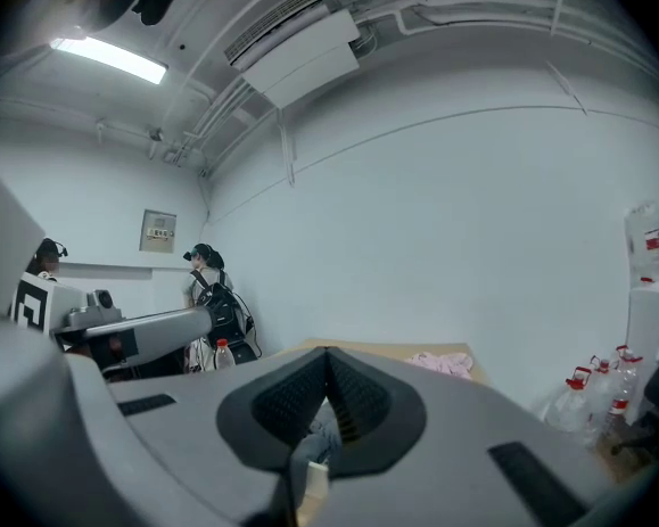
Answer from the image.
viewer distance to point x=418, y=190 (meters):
0.957
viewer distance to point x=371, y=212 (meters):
1.102
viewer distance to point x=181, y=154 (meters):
1.738
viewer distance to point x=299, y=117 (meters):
1.509
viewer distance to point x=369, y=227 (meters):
1.107
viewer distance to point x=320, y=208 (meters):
1.303
